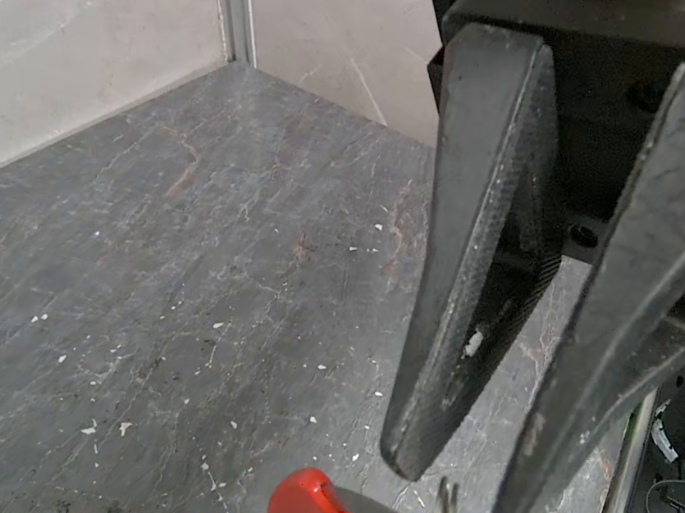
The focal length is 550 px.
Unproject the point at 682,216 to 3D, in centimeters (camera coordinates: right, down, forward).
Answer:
(5.1, -0.6, 7.5)

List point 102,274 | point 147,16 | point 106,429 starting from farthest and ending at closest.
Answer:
point 147,16 > point 102,274 > point 106,429

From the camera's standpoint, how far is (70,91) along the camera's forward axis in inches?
29.88

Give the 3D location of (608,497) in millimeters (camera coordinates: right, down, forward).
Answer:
(217, 183, 411)

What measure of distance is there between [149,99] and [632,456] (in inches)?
28.62

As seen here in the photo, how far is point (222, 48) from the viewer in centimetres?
93.2

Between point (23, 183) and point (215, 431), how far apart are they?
381mm

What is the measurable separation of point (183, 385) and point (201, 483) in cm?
8.7

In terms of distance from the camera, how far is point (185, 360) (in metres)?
0.507

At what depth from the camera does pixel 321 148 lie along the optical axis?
0.752 metres

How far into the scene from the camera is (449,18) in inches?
4.28

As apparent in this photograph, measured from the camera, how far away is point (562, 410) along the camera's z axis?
0.080 m

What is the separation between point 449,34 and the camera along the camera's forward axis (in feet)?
0.363

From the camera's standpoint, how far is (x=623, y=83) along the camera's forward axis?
94 millimetres

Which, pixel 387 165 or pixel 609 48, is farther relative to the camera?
pixel 387 165

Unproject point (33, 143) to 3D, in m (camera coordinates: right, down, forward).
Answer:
(-0.361, -0.126, 0.748)

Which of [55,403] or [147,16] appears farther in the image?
[147,16]

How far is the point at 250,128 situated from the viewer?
780mm

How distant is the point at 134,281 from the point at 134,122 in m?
0.280

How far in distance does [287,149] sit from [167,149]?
0.143m

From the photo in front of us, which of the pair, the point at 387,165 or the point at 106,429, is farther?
the point at 387,165

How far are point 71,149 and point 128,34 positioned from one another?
0.567 feet

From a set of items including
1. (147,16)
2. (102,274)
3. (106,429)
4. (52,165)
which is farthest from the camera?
(147,16)
